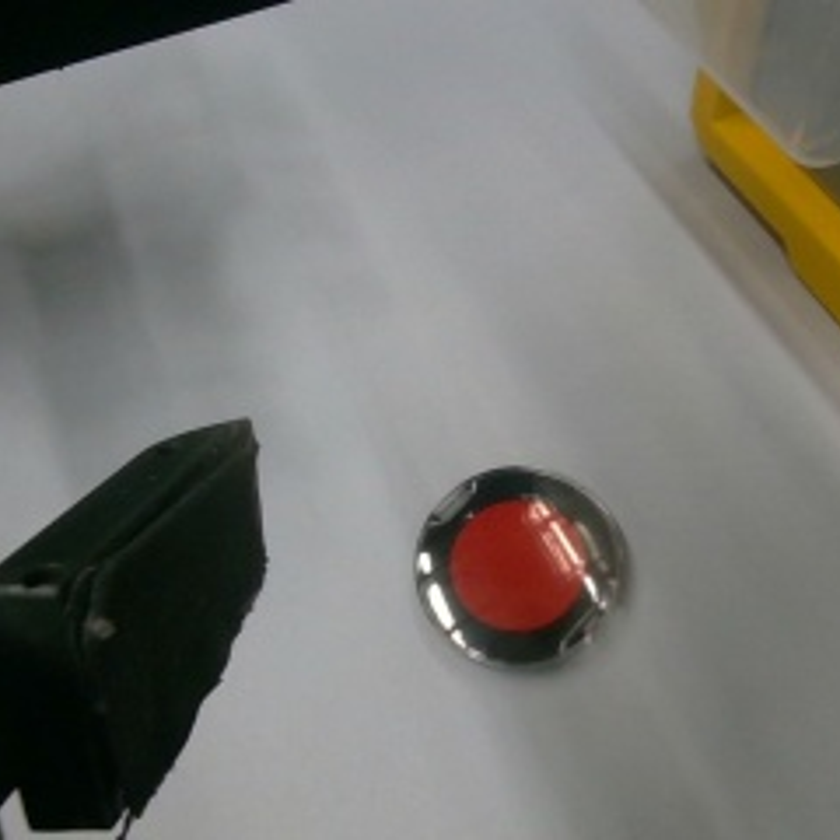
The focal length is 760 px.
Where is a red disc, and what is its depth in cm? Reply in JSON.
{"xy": [519, 554], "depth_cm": 22.6}
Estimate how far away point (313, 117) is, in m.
0.346
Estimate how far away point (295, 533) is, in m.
0.242
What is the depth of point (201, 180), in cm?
32.8
